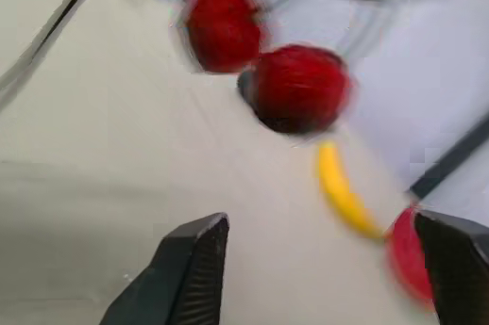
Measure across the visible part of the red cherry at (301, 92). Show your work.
True size ≈ 2.3 cm
Edge pixels: (301, 45), (301, 133)
Size in pixels = 133 - 45 = 88 px
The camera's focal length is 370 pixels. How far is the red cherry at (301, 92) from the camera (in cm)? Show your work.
Distance from the camera = focal length · true size / size in pixels = 370 · 2.3 / 88 = 9.7 cm
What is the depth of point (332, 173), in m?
0.516
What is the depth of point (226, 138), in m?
0.435
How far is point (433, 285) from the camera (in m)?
0.093
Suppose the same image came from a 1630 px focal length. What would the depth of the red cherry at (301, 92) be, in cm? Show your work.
Distance from the camera = focal length · true size / size in pixels = 1630 · 2.3 / 88 = 42.6 cm
